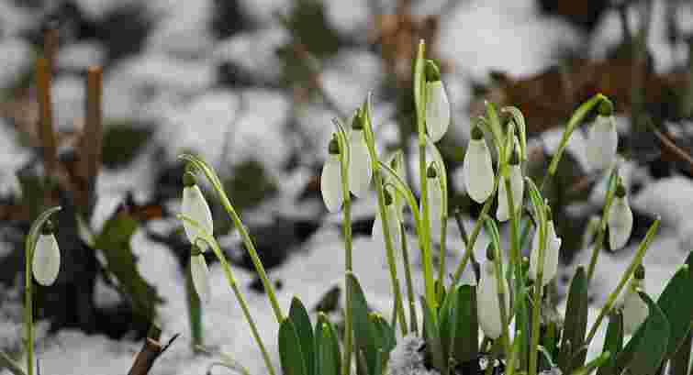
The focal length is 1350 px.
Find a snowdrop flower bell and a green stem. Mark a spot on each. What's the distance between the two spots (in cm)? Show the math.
Snowdrop flower bell: at (490, 299), depth ≈ 34.2 cm
Green stem: at (239, 227), depth ≈ 35.7 cm
Offset in the image plane ≈ 6.7 cm
Depth offset = 35.7 - 34.2 = 1.5 cm
Straight-line distance = √(offset in the image plane² + depth offset²) = √(6.7² + 1.5²) = 6.9 cm
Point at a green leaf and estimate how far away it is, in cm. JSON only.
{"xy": [127, 264], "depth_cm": 45.4}
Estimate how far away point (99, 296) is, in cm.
48.7
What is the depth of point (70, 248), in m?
0.462
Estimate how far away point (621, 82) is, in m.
0.581
